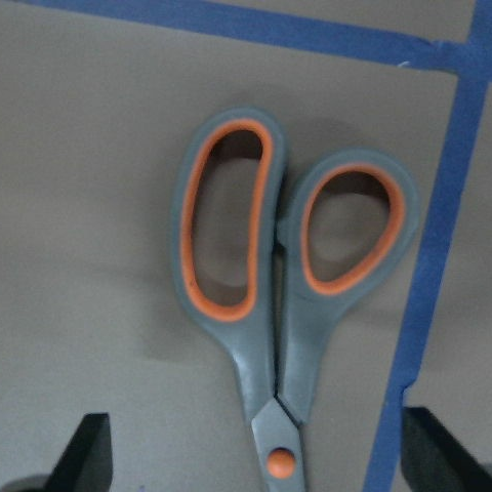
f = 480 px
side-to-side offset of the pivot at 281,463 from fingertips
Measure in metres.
right 0.011 metres
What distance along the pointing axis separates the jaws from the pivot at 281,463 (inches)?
0.2 inches
